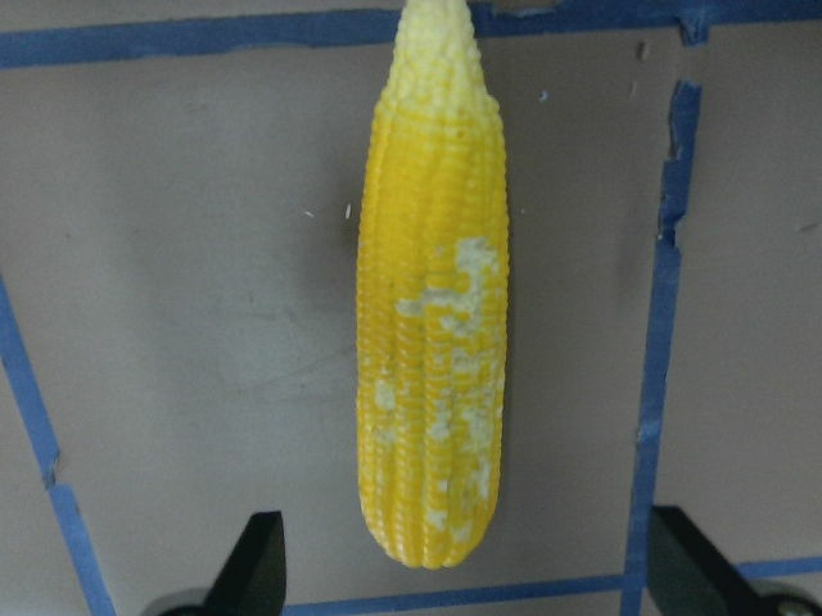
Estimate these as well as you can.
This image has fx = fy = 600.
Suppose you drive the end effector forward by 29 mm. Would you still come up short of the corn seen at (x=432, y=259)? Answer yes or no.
no
